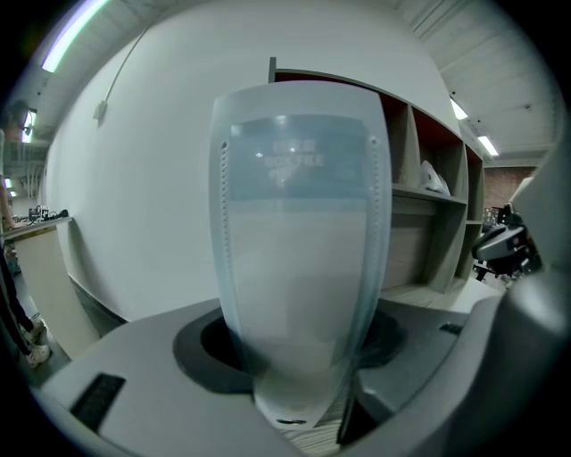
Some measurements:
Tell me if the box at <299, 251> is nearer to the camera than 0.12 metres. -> Yes.
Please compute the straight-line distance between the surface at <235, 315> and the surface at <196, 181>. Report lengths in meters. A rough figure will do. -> Around 0.38 metres.
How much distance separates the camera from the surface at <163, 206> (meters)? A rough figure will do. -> Around 0.32 metres.
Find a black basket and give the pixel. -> I don't see any black basket in this image.
